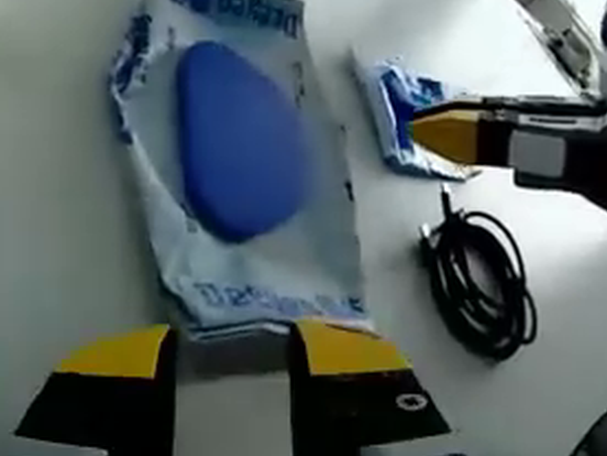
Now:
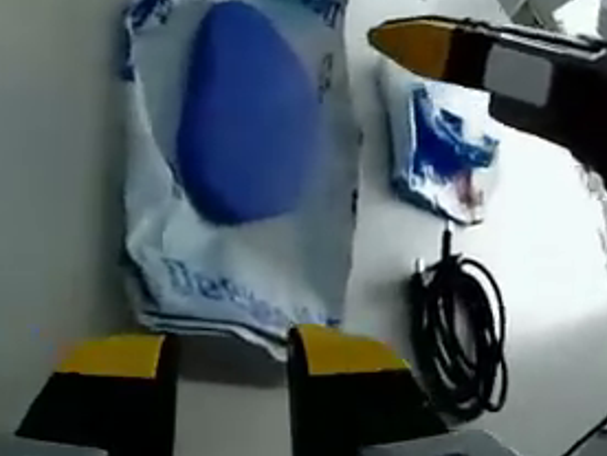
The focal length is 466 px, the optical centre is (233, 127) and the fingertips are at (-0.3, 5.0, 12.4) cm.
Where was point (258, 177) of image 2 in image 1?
[260, 195]
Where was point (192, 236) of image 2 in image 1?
[213, 258]
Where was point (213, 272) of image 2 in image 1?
[239, 283]
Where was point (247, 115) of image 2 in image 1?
[236, 143]
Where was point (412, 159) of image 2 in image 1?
[396, 136]
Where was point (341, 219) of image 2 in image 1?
[342, 210]
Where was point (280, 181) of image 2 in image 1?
[280, 193]
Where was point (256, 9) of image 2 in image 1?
[221, 44]
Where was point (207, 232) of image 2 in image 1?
[225, 251]
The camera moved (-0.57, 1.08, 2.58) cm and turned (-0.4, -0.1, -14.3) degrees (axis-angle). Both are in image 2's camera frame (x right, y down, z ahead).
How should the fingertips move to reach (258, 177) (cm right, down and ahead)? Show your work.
Same point in image 1: (260, 195)
Lens distortion: small
With the camera's turn undone = (260, 195) rotated by (0.4, 0.1, 14.3) degrees = (244, 196)
Shift in y = 196 - 177 = 19 px
Pixels from centre = 196 - 127 = 69 px
Depth = (focal length · move down - pixels from centre · move ahead) / shift = (466 · 1.08 - 69 · 2.58) / 19 = (503.28 - 178.02) / 19 = 325.26 / 19 = 17.1 cm
Right of the camera = (x - centre x) · depth / focal length = (258 - 233) · 17.1 / 466 = 0.9 cm
Down from the camera = (y - centre y) · depth / focal length = (177 - 127) · 17.1 / 466 = 1.8 cm
From the fingertips = (right, down, depth) - fingertips = (0.9, 1.8, 17.1) - (-0.3, 5.0, 12.4) = (1.2, -3.2, 4.7) cm
Between the fingers? no
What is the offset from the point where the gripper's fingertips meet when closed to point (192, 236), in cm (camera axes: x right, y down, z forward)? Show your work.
Same point in image 1: (213, 258)
Lens distortion: too large to triangulate
Depth ≈ 15.1 cm
Right of the camera = (x - centre x) · depth / focal length = (192 - 233) · 15.1 / 466 = -1.3 cm
Down from the camera = (y - centre y) · depth / focal length = (236 - 127) · 15.1 / 466 = 3.5 cm
From the fingertips = (right, down, depth) - fingertips = (-1.3, 3.5, 15.1) - (-0.3, 5.0, 12.4) = (-1.0, -1.5, 2.7) cm
Between the fingers? no
